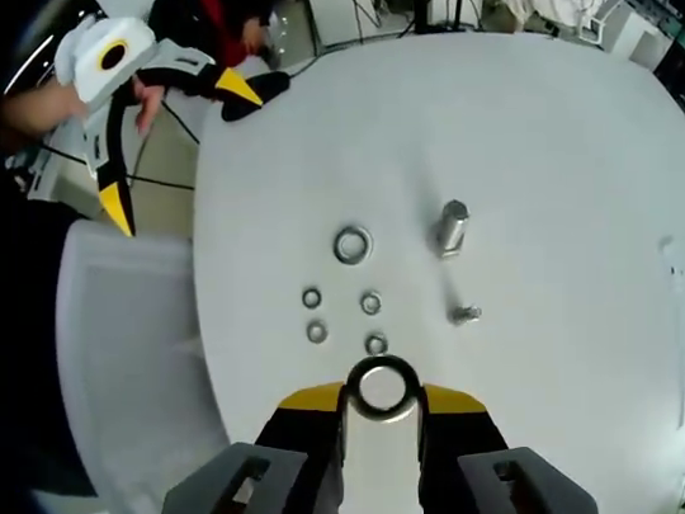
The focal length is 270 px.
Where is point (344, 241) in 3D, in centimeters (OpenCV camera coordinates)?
(0.2, -1.4, 24.4)

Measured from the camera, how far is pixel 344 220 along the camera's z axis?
250 millimetres

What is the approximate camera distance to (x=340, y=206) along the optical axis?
0.255 m

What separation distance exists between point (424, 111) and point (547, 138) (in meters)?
0.154

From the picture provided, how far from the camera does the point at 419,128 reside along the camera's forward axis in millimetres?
263

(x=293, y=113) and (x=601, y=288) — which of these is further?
(x=293, y=113)

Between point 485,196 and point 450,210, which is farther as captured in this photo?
point 485,196

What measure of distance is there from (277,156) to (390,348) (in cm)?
23.7

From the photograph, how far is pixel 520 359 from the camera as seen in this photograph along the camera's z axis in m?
0.181

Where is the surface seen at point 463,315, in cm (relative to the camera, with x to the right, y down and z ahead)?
(8.3, 4.0, 17.0)

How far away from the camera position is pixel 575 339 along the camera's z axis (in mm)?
171

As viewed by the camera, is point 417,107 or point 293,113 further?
point 293,113

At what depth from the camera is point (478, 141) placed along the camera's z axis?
24.4 centimetres

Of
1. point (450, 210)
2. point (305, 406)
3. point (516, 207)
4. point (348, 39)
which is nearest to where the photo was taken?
point (305, 406)

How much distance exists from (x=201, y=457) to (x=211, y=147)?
397mm

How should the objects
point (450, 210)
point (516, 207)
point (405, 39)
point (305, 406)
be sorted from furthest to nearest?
point (405, 39), point (516, 207), point (450, 210), point (305, 406)

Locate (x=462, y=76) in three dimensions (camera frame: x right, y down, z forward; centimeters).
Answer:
(15.1, -24.5, 27.6)

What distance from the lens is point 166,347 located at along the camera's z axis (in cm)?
25.3

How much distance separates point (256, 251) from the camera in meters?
0.263

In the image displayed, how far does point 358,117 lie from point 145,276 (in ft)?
0.995

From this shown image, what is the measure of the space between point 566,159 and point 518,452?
0.320m

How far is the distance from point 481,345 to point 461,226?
10.5 cm

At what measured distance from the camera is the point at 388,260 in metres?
0.231
